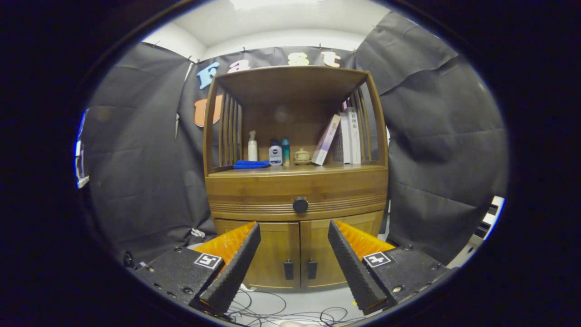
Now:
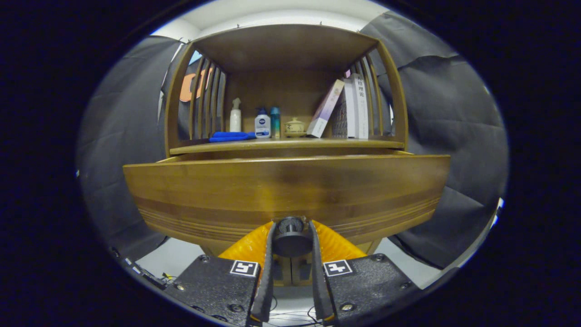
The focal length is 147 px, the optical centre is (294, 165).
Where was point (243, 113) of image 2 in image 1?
[258, 143]
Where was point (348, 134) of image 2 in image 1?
[345, 161]
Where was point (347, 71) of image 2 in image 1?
[344, 102]
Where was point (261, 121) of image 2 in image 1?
[274, 151]
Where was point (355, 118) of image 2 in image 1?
[350, 147]
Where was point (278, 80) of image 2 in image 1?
[286, 113]
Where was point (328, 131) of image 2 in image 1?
[329, 158]
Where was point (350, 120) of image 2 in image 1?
[345, 149]
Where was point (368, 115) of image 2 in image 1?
[360, 143]
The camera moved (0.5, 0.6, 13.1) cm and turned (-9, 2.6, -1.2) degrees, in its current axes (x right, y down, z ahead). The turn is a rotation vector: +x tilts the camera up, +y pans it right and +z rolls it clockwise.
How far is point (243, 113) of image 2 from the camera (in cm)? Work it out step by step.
In image 1: (258, 143)
Lens distortion: too large to triangulate
Depth by eye ≈ 57.2 cm
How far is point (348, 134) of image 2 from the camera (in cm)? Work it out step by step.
In image 1: (345, 161)
Lens distortion: too large to triangulate
Depth by eye ≈ 44.8 cm
